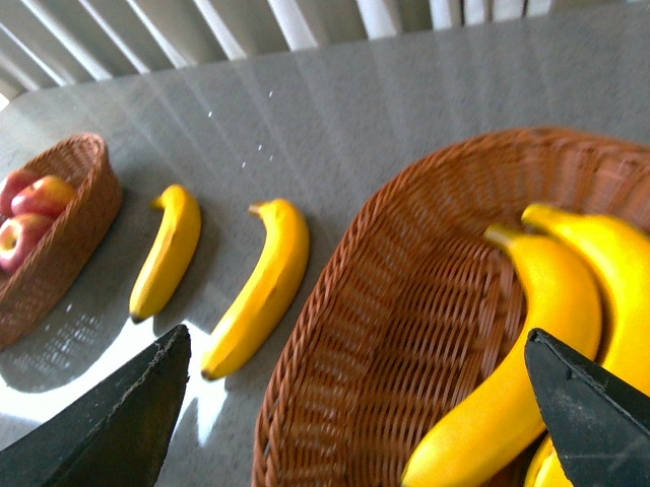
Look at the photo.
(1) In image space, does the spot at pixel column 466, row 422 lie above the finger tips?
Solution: No.
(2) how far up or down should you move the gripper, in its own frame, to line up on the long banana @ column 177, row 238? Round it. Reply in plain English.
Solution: The up/down offset of the long banana @ column 177, row 238 from the tool axis, in the gripper's frame, is 0.13 m down.
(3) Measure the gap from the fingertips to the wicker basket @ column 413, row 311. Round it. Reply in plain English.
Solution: The distance separating the wicker basket @ column 413, row 311 from the fingertips is 0.22 m.
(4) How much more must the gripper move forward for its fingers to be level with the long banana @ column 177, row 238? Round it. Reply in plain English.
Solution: Along the tool axis, the long banana @ column 177, row 238 sits beyond the tool tip by 0.29 m.
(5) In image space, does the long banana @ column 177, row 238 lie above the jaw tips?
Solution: Yes.
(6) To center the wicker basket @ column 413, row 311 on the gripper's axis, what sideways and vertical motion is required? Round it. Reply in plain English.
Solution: To line the gripper up with the wicker basket @ column 413, row 311 in its own frame, it should move 0.06 m to the right and 0.13 m down.
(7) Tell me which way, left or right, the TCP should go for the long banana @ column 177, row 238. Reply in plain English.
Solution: For alignment with the long banana @ column 177, row 238, the direction of travel is left.
